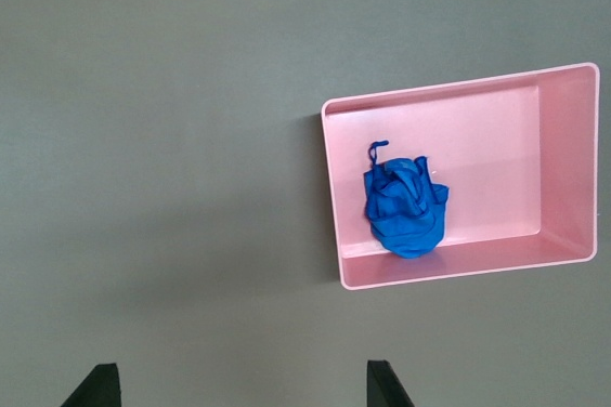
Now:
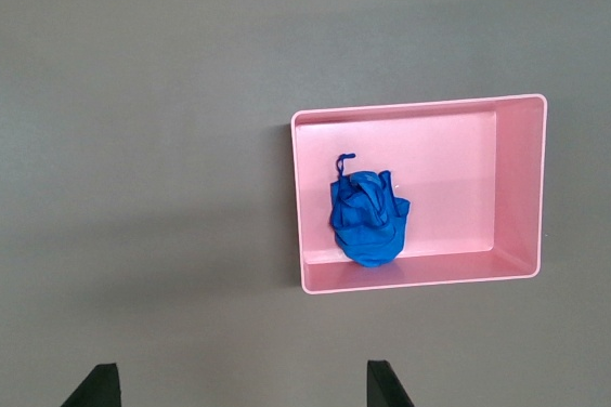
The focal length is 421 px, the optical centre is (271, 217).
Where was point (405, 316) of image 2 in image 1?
[449, 307]
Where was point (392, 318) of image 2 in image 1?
[435, 310]
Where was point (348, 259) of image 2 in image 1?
[386, 250]
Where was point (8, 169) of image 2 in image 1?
[36, 178]
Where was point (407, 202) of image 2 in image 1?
[446, 188]
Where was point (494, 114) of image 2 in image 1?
[537, 88]
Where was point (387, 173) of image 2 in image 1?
[423, 159]
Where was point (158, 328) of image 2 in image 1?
[194, 330]
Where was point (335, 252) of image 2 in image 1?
[372, 244]
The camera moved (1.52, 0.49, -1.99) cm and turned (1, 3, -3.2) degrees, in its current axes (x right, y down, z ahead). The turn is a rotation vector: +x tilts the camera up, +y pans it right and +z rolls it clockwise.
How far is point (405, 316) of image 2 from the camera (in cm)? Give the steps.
Match in image 1: (449, 307)
Lens distortion: small
Without the rotation = (449, 307) rotated by (-1, -3, 3.2) degrees = (419, 322)
Disparity in x = 419 − 405 = 14 px
Pixels from centre = 419 − 271 = 148 px
Depth = (focal length × move right − pixels from centre × move ahead) ÷ disparity = (421 × 1.52 − 148 × (-1.99)) ÷ 14 = (639.92 − (-294.52)) ÷ 14 = 934.44 ÷ 14 = 66.7 cm
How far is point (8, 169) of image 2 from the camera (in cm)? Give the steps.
Match in image 1: (36, 178)
Lens distortion: small
Without the rotation = (36, 178) rotated by (-1, -3, 3.2) degrees = (9, 170)
Disparity in x = 9 − 8 = 1 px, too small to triangulate
Depth by eye ≈ 62.7 cm
